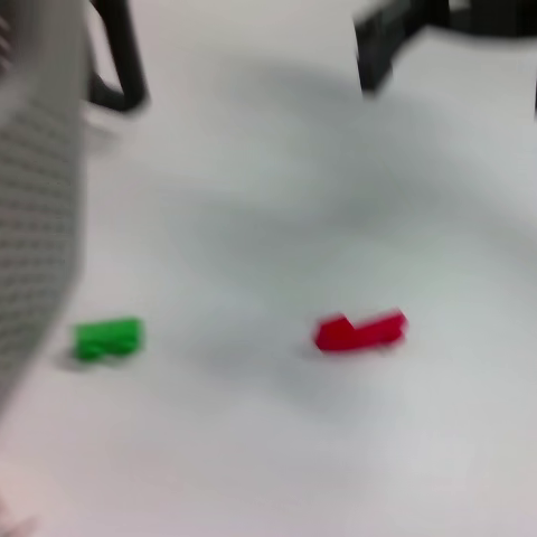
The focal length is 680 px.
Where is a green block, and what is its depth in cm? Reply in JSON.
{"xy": [109, 338], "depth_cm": 31.9}
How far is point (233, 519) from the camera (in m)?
0.285
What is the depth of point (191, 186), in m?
0.414
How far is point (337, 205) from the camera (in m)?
0.426
